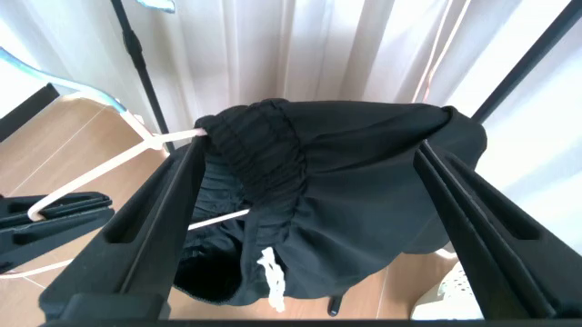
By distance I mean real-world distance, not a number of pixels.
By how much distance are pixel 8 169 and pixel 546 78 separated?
205.1cm

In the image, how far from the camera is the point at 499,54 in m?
0.560

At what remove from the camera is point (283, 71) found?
82.1cm

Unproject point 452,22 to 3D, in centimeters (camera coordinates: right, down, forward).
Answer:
(31.2, -27.4, 55.3)

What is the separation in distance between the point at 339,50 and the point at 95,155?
138.0cm

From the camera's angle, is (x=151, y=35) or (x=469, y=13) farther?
(x=151, y=35)

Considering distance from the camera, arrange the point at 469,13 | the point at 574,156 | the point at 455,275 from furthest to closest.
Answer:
1. the point at 455,275
2. the point at 574,156
3. the point at 469,13

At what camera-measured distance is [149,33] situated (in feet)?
2.828

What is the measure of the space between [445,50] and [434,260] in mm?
1077

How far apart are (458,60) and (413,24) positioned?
12.4 centimetres

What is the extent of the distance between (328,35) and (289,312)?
998 mm

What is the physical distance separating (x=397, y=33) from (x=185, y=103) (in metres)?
0.803

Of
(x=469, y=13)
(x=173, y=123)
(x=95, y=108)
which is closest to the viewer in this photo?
(x=469, y=13)

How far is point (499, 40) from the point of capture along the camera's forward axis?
1.767 ft

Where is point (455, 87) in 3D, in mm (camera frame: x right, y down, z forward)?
(376, -175, 657)

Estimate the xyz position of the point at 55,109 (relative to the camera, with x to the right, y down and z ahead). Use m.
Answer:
(-1.331, -0.311, 1.623)

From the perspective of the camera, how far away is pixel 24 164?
1407 mm

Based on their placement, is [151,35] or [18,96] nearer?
[151,35]

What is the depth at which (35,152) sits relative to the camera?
1.453 metres

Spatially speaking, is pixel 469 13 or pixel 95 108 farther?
pixel 95 108

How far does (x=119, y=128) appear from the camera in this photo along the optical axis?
5.197 ft

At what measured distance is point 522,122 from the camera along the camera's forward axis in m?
0.674

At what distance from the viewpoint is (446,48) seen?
0.599 meters
